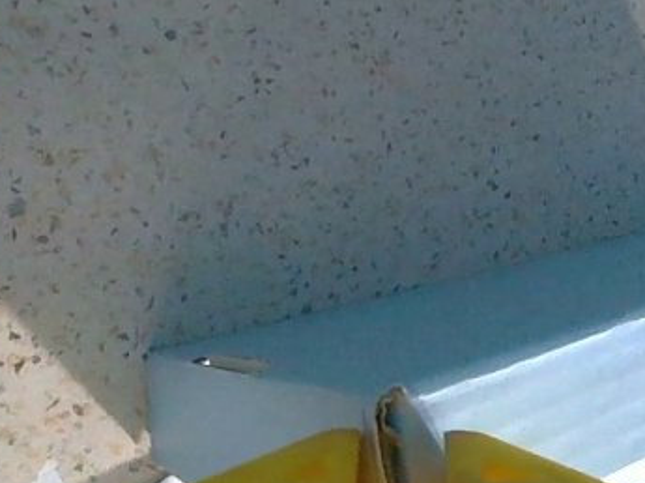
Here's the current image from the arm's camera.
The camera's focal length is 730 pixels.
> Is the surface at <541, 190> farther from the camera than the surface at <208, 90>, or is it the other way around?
surface at <541, 190>
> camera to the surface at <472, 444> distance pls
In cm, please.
8.3
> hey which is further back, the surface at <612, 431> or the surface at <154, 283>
surface at <154, 283>
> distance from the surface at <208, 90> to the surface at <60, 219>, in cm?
5.4
